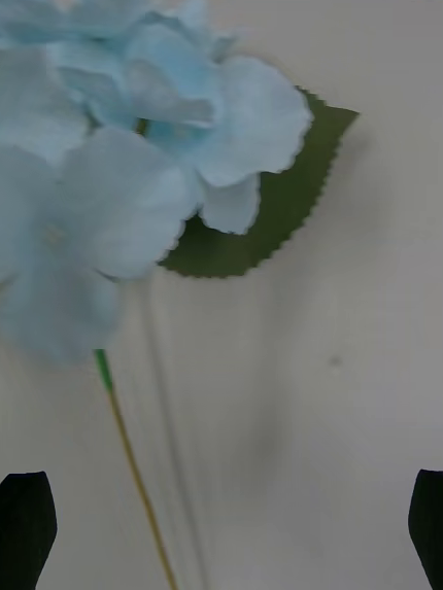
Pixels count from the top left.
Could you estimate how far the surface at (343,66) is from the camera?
Approximately 6.9 in.
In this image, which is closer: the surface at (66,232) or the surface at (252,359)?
The surface at (66,232).
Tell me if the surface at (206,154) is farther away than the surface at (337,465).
Nope.
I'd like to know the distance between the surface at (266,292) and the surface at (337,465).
Approximately 3.4 in.
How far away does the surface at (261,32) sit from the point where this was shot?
Approximately 7.1 in.
